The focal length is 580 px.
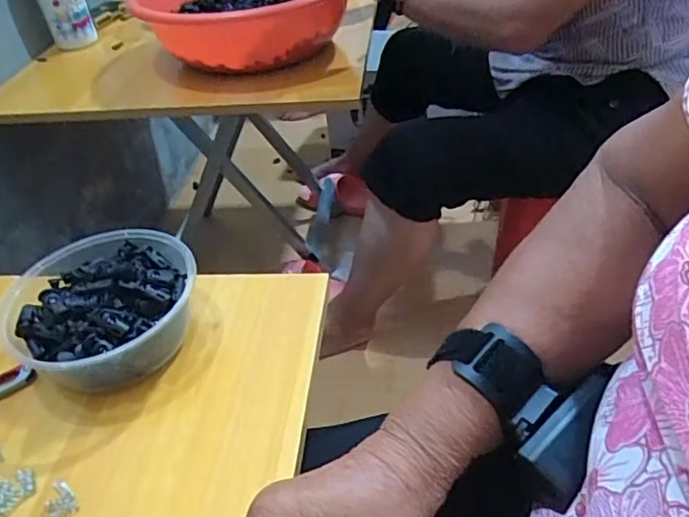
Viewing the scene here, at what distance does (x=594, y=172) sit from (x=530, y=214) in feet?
1.98

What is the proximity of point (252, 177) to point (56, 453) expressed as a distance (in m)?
1.26

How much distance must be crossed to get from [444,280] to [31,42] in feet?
2.88

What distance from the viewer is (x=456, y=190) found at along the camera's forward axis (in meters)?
0.88

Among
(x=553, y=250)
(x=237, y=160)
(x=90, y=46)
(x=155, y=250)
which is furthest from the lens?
(x=237, y=160)

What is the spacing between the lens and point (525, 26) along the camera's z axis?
0.76m

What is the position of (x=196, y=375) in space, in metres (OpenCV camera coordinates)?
(-0.110, 0.087, 0.426)

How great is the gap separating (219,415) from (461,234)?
97.8cm

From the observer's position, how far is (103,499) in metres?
0.36

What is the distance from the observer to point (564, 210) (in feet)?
1.09

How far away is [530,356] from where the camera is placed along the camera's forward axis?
298mm

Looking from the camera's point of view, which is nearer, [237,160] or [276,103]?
[276,103]

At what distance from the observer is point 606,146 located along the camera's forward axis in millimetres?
342

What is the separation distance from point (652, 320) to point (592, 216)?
11.6cm

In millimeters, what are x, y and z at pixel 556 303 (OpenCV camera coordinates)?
(112, 24, 307)

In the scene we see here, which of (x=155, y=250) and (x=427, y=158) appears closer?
(x=155, y=250)

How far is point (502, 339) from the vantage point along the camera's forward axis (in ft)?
0.99

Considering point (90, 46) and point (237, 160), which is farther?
point (237, 160)

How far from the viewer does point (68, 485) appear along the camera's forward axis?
36.8 centimetres

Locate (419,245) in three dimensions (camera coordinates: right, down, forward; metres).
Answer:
(0.111, -0.019, 0.864)

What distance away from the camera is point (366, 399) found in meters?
1.00

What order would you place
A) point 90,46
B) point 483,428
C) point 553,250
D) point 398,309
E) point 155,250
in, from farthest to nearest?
point 398,309, point 90,46, point 155,250, point 553,250, point 483,428

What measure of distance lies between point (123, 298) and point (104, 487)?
0.13 metres
